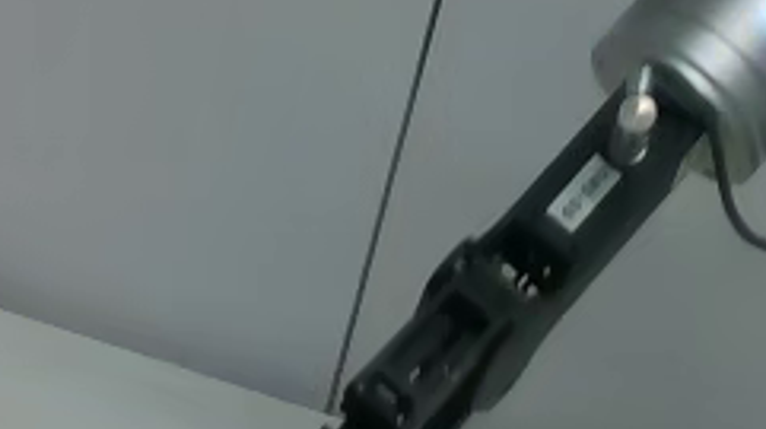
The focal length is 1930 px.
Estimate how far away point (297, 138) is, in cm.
84.0
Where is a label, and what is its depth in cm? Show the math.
Location: (595, 179)
Opposite edges: (557, 224), (609, 164)
Size in the image = sqrt((609 - 557)^2 + (224 - 164)^2) = 79 px
Actual size: about 2.1 cm
Depth = focal length * actual size / size in the image = 1930 * 2.1 / 79 = 51.3 cm
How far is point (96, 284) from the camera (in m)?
0.87
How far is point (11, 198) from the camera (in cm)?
87.5
